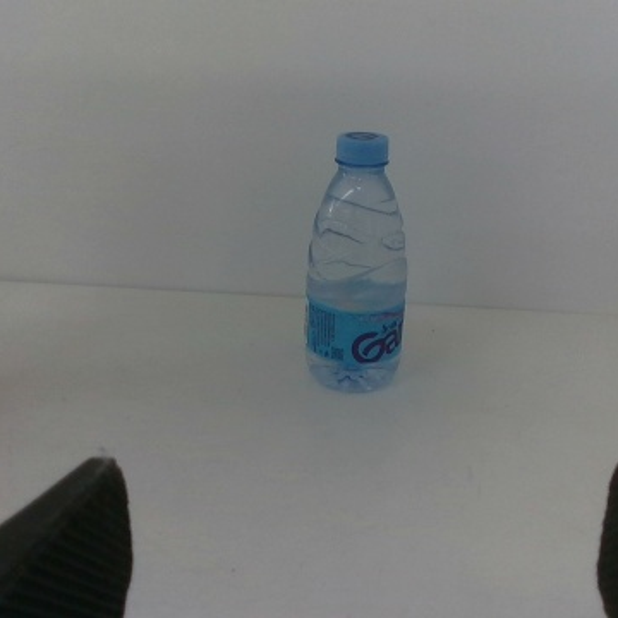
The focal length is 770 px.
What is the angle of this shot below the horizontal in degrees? 24 degrees
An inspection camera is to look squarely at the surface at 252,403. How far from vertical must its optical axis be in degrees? 0 degrees
